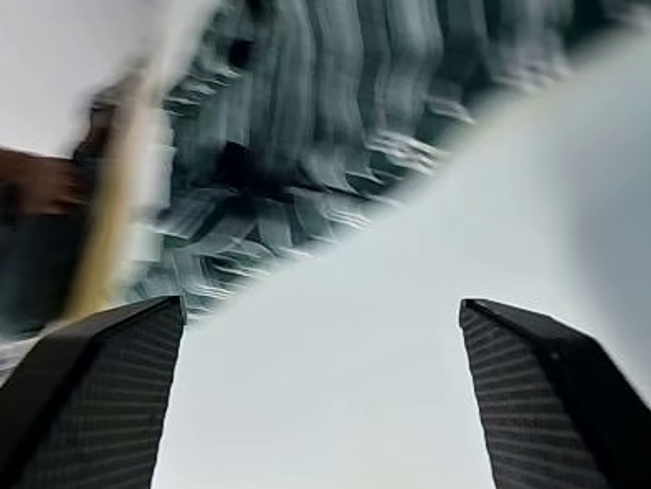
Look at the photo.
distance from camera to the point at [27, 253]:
36.3 inches
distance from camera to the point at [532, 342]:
2.6 inches
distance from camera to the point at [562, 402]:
2.3 inches
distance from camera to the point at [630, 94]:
5.4 inches
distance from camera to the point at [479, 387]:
3.5 inches
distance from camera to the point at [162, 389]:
3.5 inches
